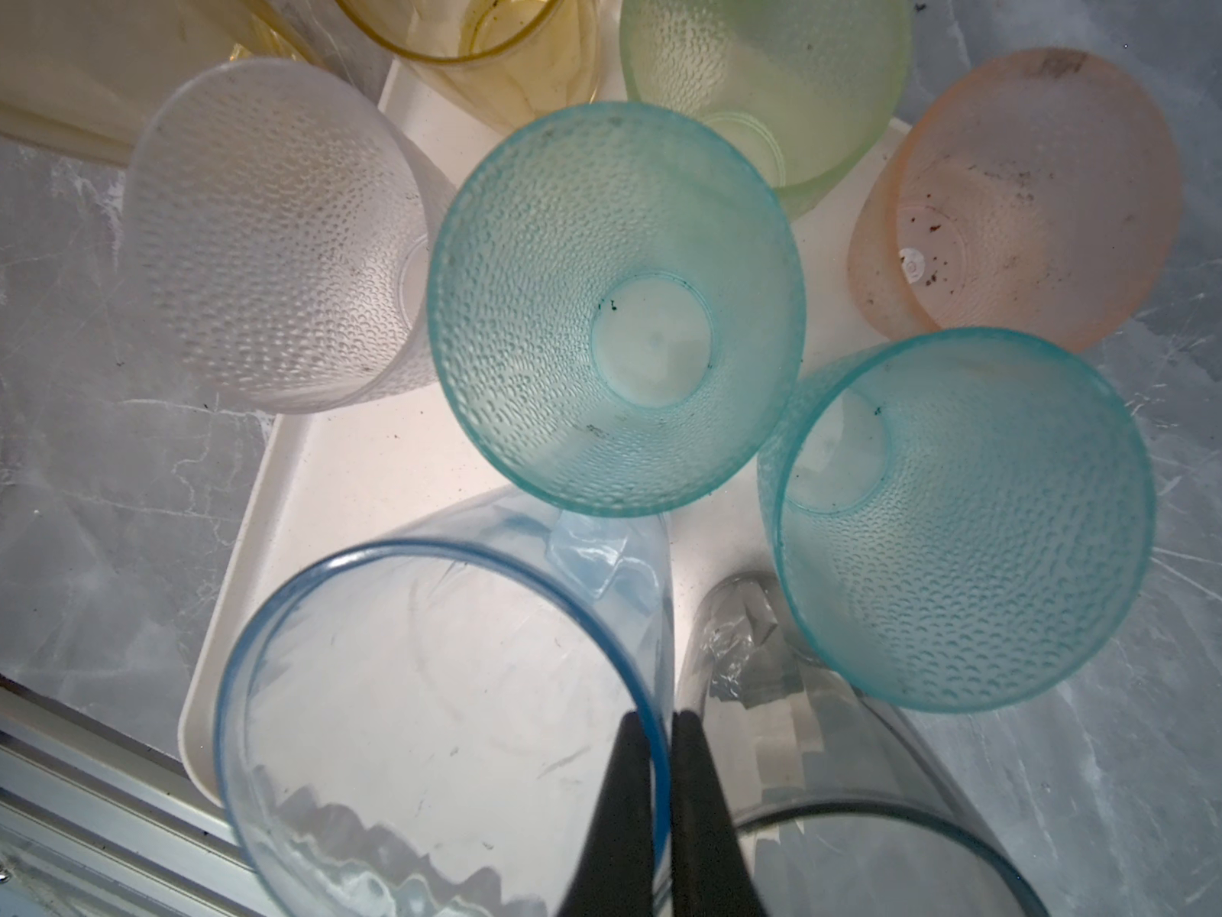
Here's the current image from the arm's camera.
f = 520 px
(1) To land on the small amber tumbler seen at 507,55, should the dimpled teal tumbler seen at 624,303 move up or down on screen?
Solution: up
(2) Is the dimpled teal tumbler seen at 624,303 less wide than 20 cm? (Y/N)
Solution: Y
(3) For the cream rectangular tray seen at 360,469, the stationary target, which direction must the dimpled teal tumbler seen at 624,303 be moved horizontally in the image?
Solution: left
